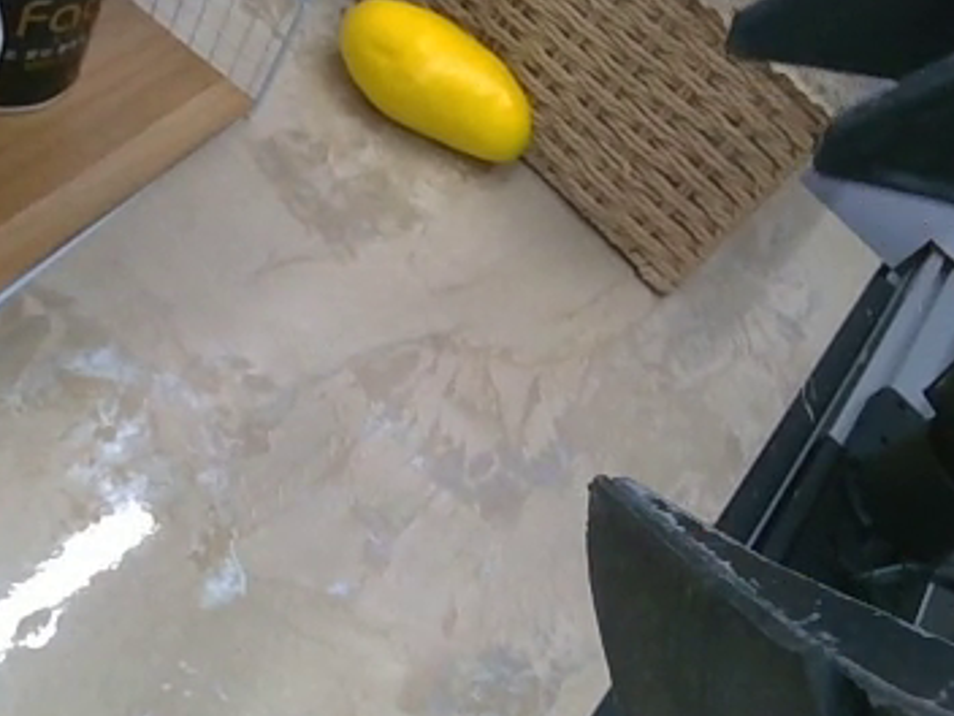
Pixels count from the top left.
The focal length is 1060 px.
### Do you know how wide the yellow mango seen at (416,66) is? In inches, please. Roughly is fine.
about 2 inches

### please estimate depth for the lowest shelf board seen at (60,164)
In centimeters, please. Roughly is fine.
about 46 centimeters

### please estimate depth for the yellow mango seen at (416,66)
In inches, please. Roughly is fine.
about 22 inches

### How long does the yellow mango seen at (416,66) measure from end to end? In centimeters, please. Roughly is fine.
about 12 centimeters

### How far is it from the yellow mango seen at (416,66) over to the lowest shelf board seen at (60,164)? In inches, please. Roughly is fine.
about 8 inches

